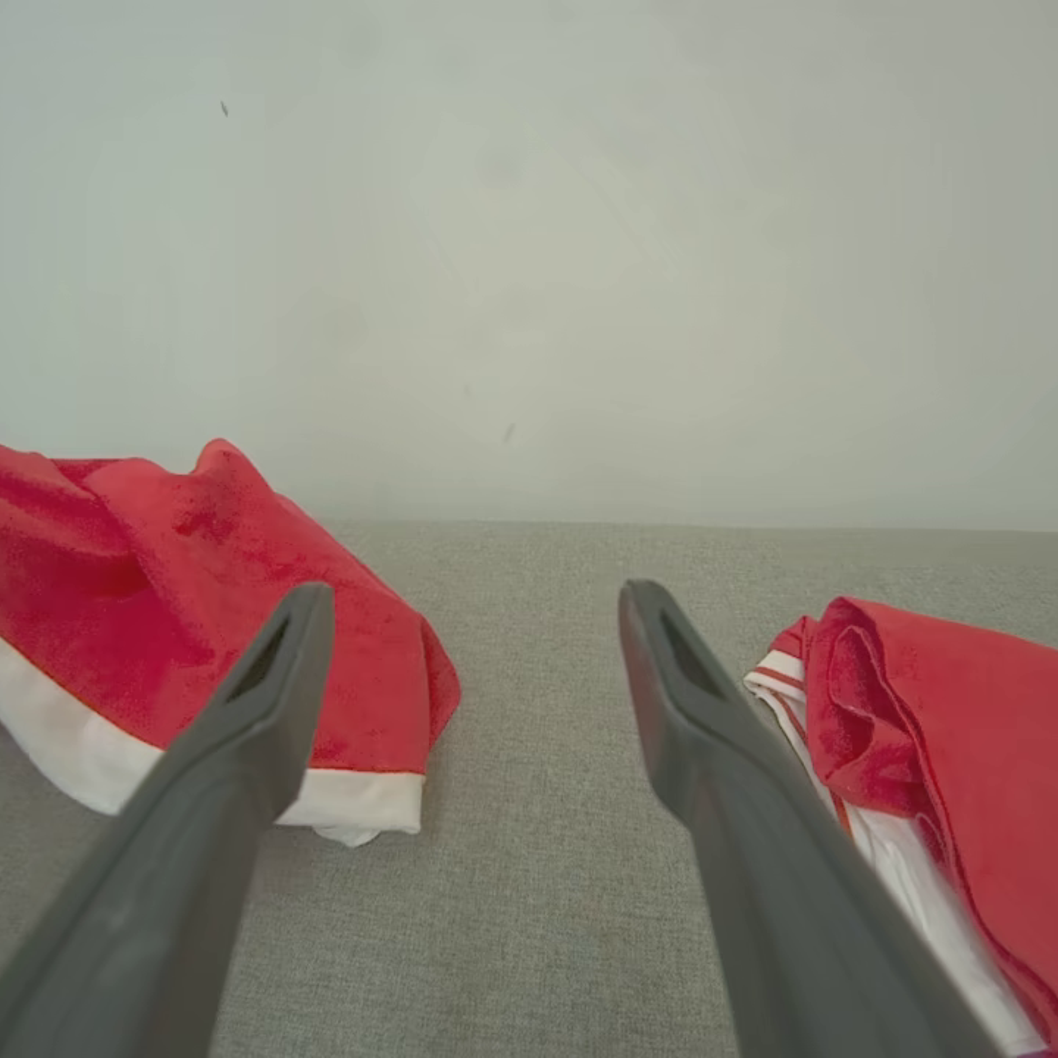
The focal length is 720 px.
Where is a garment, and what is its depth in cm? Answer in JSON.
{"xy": [118, 567], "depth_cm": 20.5}
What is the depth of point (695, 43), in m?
0.422
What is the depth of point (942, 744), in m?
0.239
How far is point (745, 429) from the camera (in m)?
0.540
